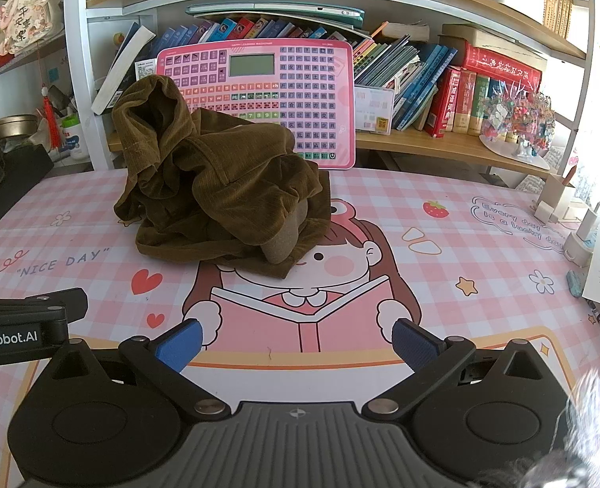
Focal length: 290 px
Give me the depth of point (537, 307). A rough figure will do. Write numbers in words.
Answer:
Two hundred forty-two millimetres.
Where along the depth axis is point (309, 31), counting from the camera? A rough figure will do. Write numbers in words.
Answer:
Three hundred ninety millimetres.
between point (305, 72) and point (216, 274) which is further from camera
Answer:
Point (305, 72).
how far between point (216, 274) and point (305, 72)
A rough figure will do. Write numbers in words.
Answer:
Three hundred thirty millimetres.
Estimate the distance from the camera to point (201, 294). A rough figure will do. Write numbers in words.
Answer:
Two hundred fifty-three millimetres.
Give me the range from the camera to point (249, 212). A rough figure will do. Write numbers in words.
Answer:
Two hundred forty millimetres.
depth of point (469, 370)
A rough figure will do. Write numbers in words.
Answer:
Seventy-four millimetres.
